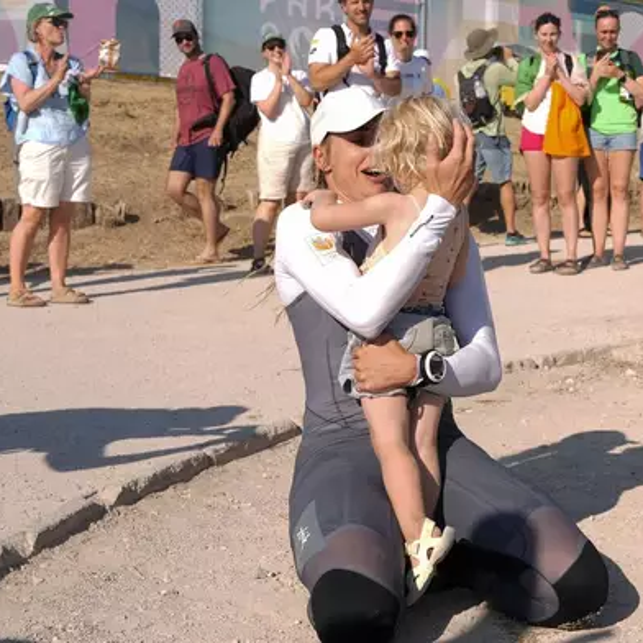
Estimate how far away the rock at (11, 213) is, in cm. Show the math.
Opposite edges: (10, 198), (11, 231)
Actual size ~ 28.9 cm
Size in pixels = sqrt((11 - 10)**2 + (231 - 198)**2) = 33 px
Focal length ~ 1460 px
Depth = focal length * actual size / size in pixels = 1460 * 28.9 / 33 = 1278.6 cm
